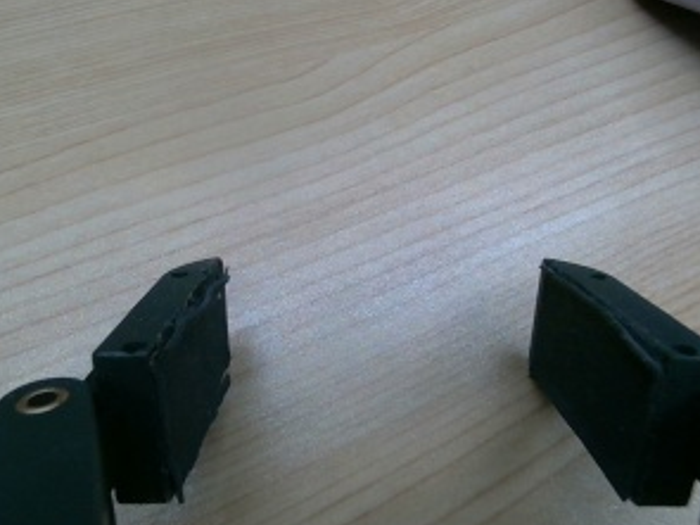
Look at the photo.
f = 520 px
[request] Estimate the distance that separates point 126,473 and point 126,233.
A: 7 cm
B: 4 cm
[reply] A
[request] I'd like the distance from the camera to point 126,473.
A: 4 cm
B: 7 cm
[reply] B
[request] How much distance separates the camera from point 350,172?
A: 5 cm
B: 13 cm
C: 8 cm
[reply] B
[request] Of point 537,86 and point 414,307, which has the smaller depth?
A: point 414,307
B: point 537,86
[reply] A
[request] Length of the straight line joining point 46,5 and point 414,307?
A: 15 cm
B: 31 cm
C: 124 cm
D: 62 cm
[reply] A
